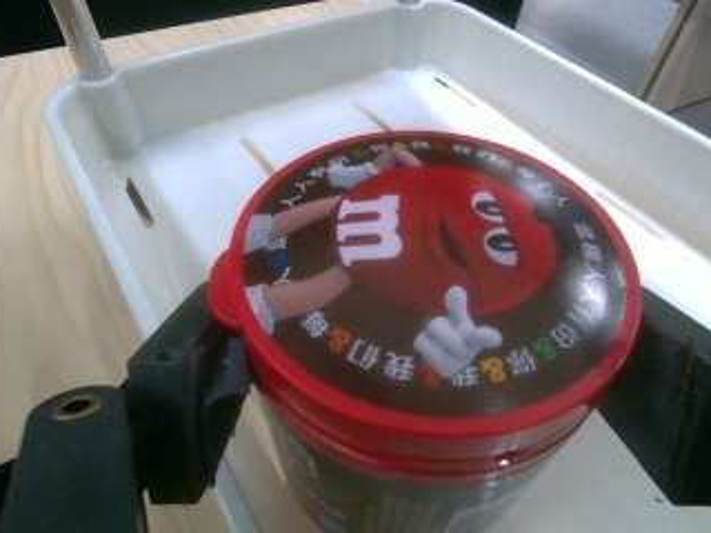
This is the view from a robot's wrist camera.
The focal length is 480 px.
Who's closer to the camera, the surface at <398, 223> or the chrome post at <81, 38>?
The surface at <398, 223>
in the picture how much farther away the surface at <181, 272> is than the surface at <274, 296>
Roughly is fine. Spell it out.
Twelve centimetres
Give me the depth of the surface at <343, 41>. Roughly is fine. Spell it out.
Twenty-five centimetres
